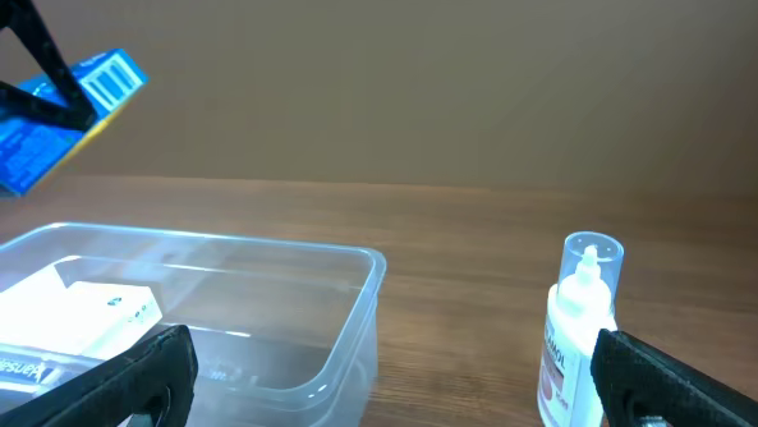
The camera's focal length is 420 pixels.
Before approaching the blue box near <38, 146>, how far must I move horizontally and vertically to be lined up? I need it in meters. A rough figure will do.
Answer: Move 0.20m to the left and 0.00m up to align with the blue box near <38, 146>.
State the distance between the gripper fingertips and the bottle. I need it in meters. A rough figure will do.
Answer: Roughly 0.16m.
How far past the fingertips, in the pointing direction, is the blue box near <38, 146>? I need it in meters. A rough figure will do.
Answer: The blue box near <38, 146>: 0.14m.
